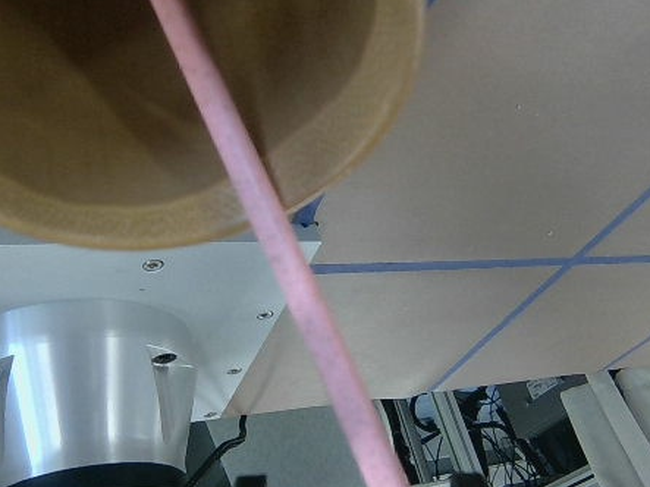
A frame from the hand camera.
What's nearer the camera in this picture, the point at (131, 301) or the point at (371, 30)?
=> The point at (371, 30)
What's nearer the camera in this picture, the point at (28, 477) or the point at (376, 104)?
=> The point at (376, 104)
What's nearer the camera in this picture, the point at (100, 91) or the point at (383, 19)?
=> The point at (383, 19)
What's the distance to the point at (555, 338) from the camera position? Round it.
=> Approx. 0.65 meters
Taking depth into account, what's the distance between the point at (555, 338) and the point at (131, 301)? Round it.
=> Approx. 0.43 meters
